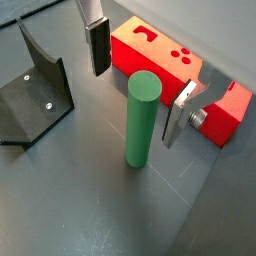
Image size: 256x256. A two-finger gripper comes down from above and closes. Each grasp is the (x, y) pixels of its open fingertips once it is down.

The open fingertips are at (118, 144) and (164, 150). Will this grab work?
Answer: No

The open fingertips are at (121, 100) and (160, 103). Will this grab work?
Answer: Yes

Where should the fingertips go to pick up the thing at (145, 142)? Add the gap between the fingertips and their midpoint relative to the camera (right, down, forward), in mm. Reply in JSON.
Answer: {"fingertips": [[117, 108], [165, 117]], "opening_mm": 54, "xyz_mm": [18, -12, 171]}

